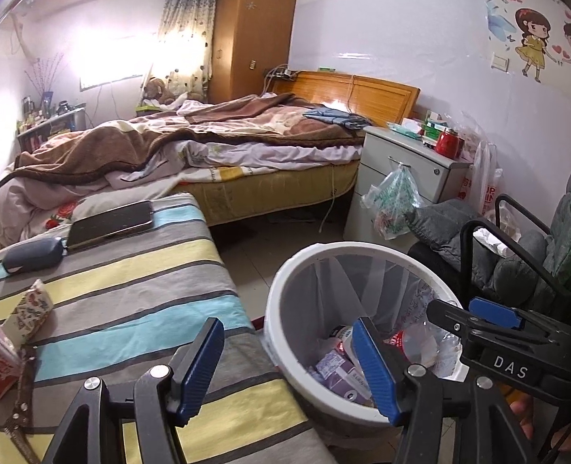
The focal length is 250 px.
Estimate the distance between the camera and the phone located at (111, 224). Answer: 32.1 cm
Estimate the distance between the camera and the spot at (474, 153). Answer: 78.5 cm
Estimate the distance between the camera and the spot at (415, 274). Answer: 31.1 cm
